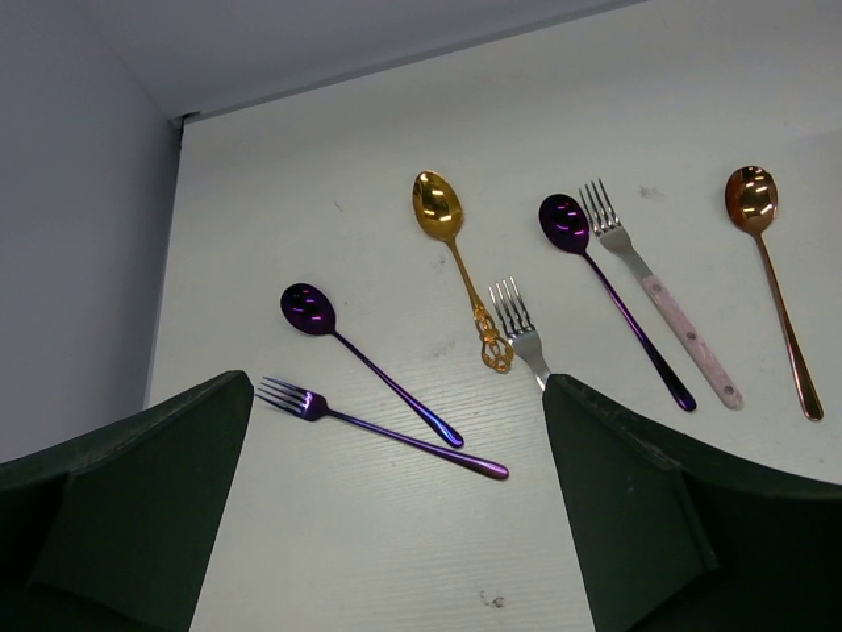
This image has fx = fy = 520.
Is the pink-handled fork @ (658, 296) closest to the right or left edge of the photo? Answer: right
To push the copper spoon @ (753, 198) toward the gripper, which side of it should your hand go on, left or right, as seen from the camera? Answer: right
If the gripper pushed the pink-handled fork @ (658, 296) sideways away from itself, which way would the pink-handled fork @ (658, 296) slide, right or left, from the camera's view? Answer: right
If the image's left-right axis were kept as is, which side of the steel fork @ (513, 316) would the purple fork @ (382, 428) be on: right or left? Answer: left
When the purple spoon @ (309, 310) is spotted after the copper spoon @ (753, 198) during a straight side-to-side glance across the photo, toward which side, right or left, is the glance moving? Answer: left
